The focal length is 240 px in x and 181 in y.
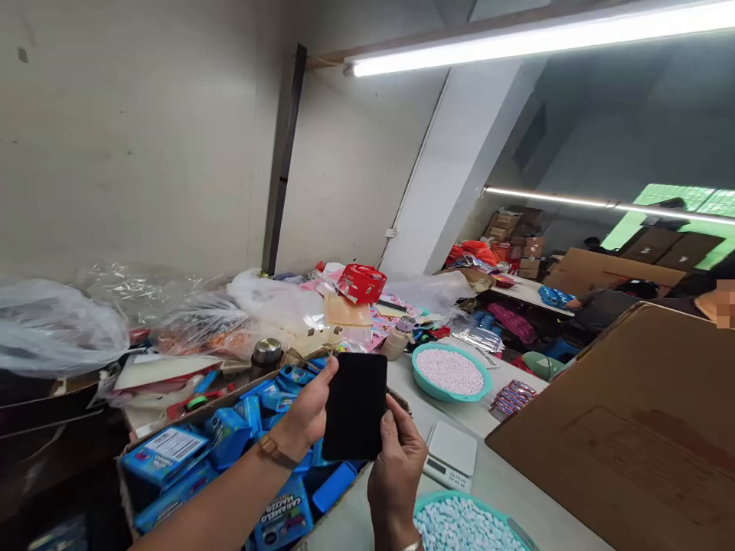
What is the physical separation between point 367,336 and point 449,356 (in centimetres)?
38.0

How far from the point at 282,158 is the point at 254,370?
97.7cm

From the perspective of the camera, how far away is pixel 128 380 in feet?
2.141

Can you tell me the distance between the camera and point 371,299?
1207mm

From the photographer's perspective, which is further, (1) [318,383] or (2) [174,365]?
(2) [174,365]

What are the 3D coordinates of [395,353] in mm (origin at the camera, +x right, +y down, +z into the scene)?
(125, 458, 1057)

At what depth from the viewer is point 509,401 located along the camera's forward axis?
2.897ft

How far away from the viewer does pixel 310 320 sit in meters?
0.991

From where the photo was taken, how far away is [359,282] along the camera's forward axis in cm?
114.8

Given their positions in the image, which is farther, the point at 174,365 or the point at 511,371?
the point at 511,371

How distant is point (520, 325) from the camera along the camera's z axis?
2.817 metres

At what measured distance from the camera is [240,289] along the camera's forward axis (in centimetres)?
94.7

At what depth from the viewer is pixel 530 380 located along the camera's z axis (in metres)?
1.095

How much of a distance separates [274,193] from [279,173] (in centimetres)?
10.2

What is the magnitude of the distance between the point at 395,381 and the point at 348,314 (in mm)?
413

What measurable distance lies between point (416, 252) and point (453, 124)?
1064mm

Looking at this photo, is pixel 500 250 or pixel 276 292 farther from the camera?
pixel 500 250

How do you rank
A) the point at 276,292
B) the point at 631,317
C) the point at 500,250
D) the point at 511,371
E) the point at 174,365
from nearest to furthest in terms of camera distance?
1. the point at 631,317
2. the point at 174,365
3. the point at 276,292
4. the point at 511,371
5. the point at 500,250

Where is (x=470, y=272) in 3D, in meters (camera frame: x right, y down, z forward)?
(0.965, -0.039, 2.206)

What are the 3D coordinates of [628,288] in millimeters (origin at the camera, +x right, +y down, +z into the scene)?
(2192, 146, 1947)

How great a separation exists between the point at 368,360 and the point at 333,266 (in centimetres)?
113.6

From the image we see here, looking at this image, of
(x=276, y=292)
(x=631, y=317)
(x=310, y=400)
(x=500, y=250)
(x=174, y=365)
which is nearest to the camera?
(x=310, y=400)

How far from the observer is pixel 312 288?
1.244 metres
